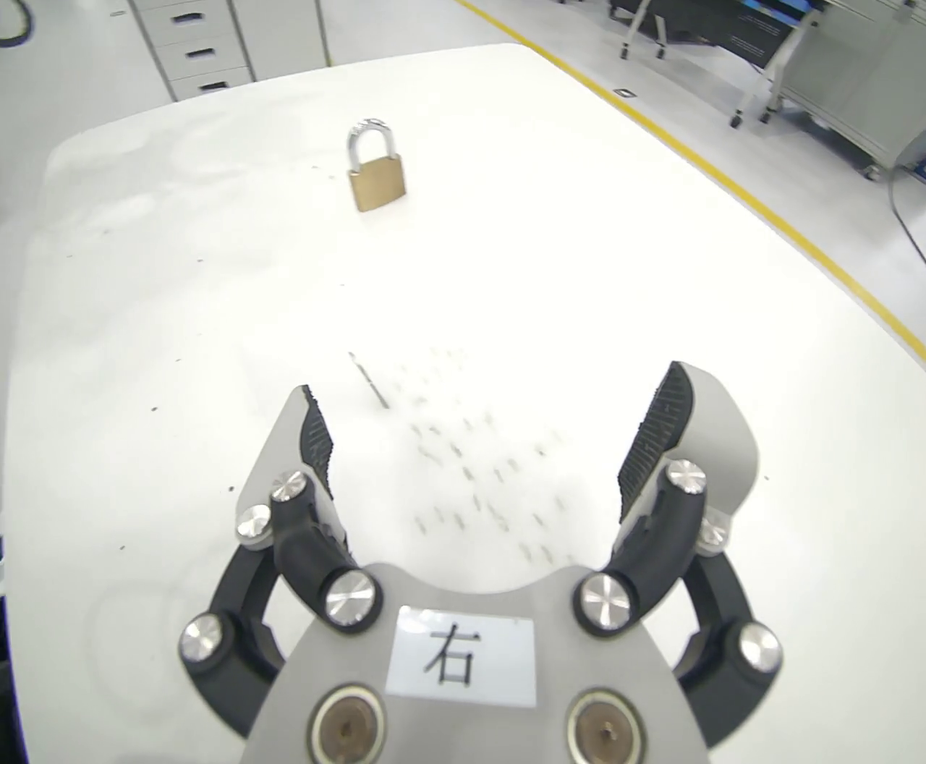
**Ignore everything else; how wide is the brass padlock in centimeters?**
around 4.1 centimetres

